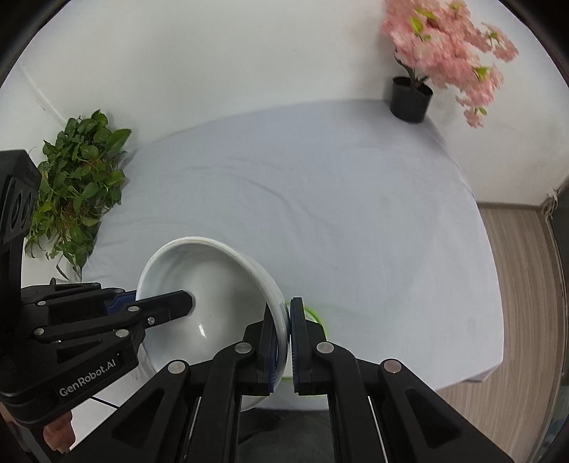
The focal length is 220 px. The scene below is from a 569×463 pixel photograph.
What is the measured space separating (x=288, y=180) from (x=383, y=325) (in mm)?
431

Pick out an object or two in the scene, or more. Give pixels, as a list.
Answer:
- leafy green plant (78, 192)
- black pot (411, 98)

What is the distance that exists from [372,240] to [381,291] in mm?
120

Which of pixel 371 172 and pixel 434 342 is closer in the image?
pixel 434 342

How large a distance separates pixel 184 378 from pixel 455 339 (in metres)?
0.519

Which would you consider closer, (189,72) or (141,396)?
(141,396)

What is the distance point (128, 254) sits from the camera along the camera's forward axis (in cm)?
57.3

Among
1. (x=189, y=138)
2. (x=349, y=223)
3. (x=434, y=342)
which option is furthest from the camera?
(x=189, y=138)

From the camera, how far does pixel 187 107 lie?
25.63 inches

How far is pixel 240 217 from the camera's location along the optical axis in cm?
55.6

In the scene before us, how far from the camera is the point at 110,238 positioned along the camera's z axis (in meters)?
0.626

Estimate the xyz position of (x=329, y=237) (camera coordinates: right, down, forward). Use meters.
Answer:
(0.098, -0.018, 0.499)

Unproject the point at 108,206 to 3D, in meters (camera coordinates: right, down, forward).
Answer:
(-0.744, -0.165, 0.685)

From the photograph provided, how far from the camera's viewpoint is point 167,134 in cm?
74.6

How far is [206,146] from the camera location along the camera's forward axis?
70.3 centimetres

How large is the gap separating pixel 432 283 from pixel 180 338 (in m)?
0.487

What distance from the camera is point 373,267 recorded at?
461mm

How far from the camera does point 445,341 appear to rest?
13.75 inches
